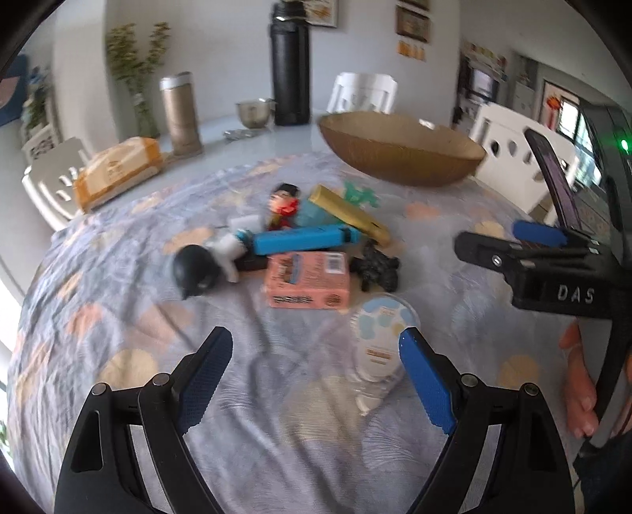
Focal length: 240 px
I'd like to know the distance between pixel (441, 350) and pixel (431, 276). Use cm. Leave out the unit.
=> 6.9
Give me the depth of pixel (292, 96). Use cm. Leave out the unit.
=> 52.5
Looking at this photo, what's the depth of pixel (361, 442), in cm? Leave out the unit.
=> 10.2
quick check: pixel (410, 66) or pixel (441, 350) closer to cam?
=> pixel (441, 350)
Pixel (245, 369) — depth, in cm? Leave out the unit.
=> 13.5
